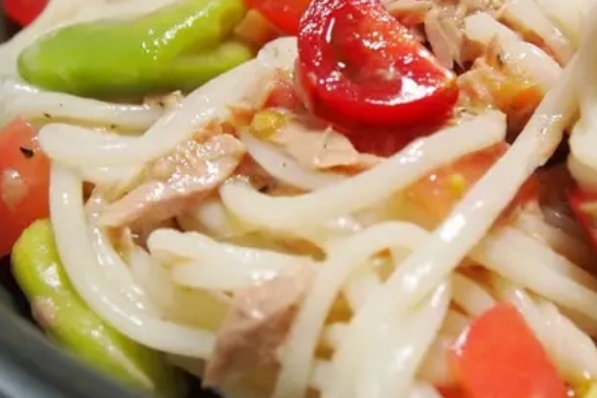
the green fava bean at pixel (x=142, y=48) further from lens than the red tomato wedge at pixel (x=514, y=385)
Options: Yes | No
Yes
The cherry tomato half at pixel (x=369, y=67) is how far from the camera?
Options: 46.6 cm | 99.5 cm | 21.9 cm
21.9 cm
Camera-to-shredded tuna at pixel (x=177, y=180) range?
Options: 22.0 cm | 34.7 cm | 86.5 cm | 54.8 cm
22.0 cm
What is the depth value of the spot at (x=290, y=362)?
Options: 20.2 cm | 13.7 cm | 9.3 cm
20.2 cm
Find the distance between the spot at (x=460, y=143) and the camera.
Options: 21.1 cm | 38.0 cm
21.1 cm
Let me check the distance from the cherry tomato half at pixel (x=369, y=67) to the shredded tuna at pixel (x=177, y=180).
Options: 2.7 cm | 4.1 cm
2.7 cm
